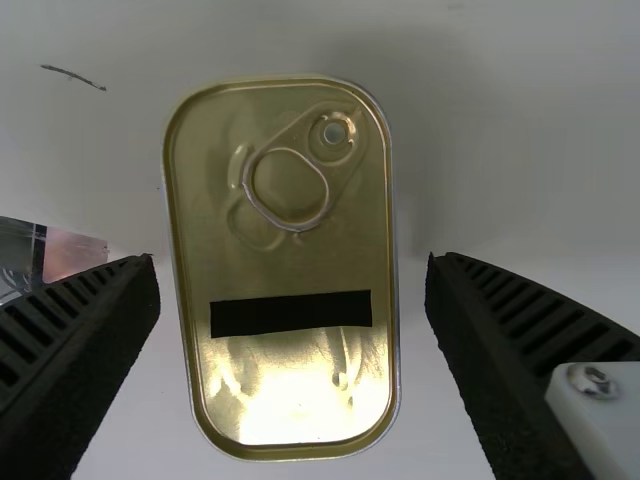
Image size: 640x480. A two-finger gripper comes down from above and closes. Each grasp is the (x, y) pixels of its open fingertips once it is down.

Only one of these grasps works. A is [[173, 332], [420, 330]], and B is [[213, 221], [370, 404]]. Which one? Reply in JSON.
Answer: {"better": "A", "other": "finger_hits_object"}

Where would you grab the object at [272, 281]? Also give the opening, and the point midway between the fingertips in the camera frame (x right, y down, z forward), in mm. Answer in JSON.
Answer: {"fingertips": [[170, 267], [411, 250]], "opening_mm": 85, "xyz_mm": [-10, 7, 138]}

